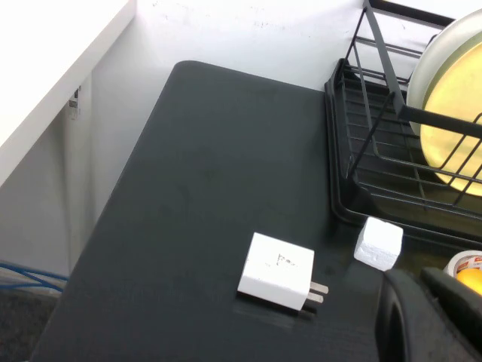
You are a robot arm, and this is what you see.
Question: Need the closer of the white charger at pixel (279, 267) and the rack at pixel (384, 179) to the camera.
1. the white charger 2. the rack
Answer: 1

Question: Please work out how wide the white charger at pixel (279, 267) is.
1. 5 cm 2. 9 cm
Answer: 1

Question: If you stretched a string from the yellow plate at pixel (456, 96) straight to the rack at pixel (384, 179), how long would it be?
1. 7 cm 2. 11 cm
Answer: 2

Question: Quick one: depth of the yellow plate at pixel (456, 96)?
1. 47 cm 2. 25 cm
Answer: 1

